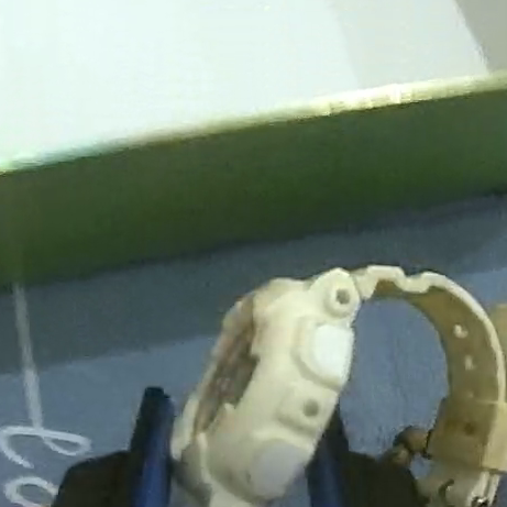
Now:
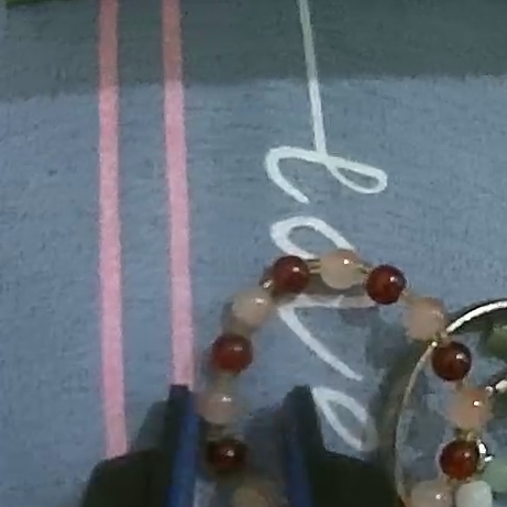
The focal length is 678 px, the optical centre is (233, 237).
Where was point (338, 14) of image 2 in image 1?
[50, 313]
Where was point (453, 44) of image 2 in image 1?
[143, 320]
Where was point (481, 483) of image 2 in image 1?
out of view
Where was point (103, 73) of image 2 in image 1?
out of view
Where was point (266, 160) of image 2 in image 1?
out of view
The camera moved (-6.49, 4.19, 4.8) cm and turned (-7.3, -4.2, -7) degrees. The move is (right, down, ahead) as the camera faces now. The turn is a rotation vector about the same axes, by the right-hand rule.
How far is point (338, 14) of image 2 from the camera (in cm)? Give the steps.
Match in image 1: (50, 313)
Lens distortion: too large to triangulate
Depth by eye ≈ 14.8 cm
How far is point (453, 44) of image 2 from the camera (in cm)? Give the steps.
Match in image 1: (143, 320)
Lens distortion: too large to triangulate
Depth by eye ≈ 14.9 cm
